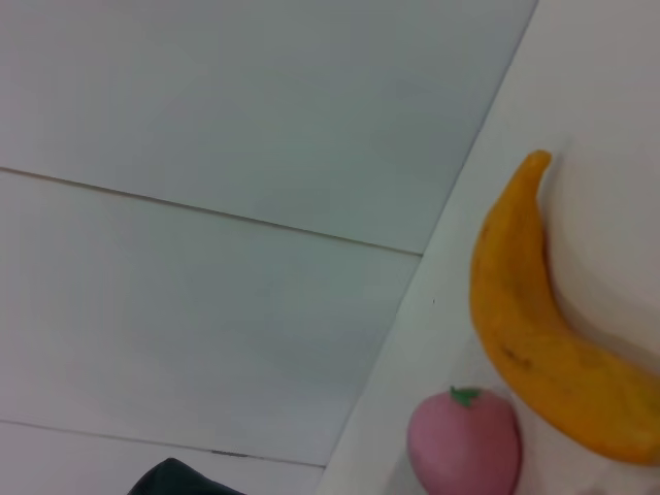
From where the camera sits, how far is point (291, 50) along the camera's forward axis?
44.4 centimetres

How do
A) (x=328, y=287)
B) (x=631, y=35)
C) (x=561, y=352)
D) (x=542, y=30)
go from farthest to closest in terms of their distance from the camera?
(x=328, y=287) > (x=542, y=30) > (x=631, y=35) > (x=561, y=352)

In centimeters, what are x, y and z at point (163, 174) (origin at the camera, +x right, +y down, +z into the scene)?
(-14.1, -6.1, 50.8)

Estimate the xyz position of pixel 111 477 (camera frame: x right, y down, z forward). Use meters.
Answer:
(-0.284, 0.288, 0.796)

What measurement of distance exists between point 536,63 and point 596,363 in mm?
238

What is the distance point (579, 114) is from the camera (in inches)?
12.94

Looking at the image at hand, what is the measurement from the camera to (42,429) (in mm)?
730

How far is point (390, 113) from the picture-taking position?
0.475m

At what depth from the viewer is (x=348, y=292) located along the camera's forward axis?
59.2cm

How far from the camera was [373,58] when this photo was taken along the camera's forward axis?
17.63 inches

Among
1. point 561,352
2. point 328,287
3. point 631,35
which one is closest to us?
point 561,352

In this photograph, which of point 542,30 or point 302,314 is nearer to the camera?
point 542,30

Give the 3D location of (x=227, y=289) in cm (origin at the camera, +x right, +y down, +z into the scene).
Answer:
(-10.3, 3.7, 58.5)

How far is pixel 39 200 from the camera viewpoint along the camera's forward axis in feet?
1.714

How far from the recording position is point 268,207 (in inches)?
20.76

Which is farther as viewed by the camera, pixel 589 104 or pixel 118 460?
pixel 118 460

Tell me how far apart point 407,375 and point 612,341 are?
0.285 meters

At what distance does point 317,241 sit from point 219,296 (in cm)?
11.4

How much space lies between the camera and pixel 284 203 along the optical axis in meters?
0.525

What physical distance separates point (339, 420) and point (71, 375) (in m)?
0.296

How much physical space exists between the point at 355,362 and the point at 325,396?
0.214ft

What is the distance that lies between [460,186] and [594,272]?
23.1 centimetres
